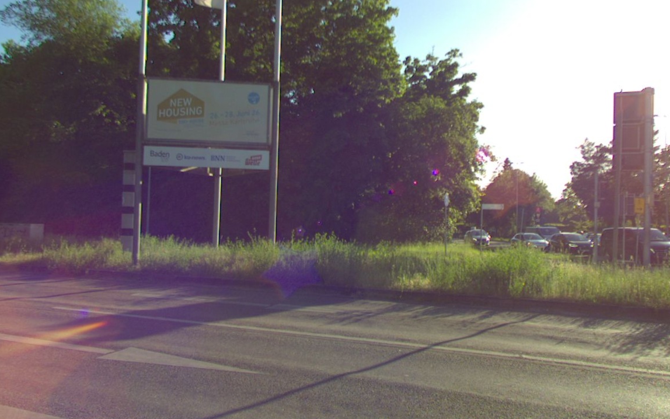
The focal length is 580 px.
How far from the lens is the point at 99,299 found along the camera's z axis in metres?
10.1

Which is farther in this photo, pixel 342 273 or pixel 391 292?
pixel 342 273

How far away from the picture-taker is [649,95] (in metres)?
24.5

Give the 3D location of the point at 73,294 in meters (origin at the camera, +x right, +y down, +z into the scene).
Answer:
(-4.81, 1.52, 10.73)

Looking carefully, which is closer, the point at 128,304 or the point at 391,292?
the point at 128,304

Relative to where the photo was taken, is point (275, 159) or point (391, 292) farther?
point (275, 159)

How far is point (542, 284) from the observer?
33.2 feet

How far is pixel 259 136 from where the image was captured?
46.6 ft

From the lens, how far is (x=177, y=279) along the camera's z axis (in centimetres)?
1243

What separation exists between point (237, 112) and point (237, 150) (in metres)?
0.89

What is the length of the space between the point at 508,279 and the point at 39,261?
37.3 feet

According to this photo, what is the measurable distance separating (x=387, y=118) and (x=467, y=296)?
24208mm

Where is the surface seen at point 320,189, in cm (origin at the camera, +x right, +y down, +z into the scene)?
(-84, -113, 3374)

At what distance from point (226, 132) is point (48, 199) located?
27890 mm

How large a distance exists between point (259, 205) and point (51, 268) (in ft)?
58.0

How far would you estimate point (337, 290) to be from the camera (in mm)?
10833

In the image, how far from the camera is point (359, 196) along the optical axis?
33071 mm

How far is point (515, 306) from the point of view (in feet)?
31.1

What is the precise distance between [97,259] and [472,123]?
25610 millimetres

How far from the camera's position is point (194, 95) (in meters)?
14.1

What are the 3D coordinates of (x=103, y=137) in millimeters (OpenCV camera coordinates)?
(-15840, -4790, 39741)

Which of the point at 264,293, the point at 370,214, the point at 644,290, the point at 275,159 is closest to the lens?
the point at 644,290

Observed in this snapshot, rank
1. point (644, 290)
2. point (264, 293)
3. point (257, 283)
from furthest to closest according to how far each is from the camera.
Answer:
point (257, 283) > point (264, 293) > point (644, 290)
